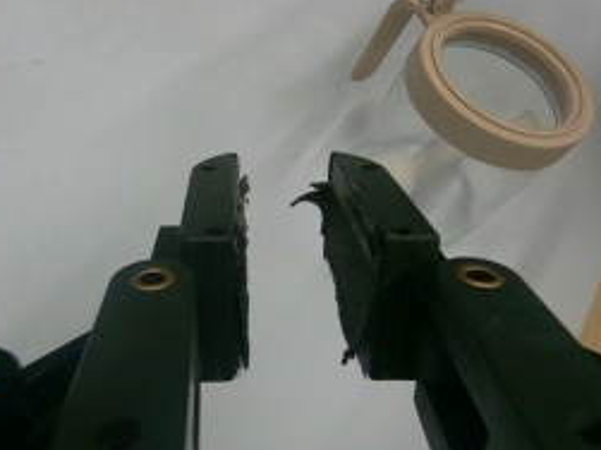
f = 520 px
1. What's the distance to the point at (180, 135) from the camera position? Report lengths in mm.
Around 282 millimetres.
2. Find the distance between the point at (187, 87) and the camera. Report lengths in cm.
Around 30.2 centimetres.
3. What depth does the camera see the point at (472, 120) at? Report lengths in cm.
Around 20.8 centimetres.
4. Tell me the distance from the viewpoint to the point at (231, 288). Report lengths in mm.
Around 83 millimetres.
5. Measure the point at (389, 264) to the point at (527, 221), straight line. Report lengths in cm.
Around 28.1 centimetres.
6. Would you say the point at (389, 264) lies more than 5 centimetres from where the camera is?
Yes.
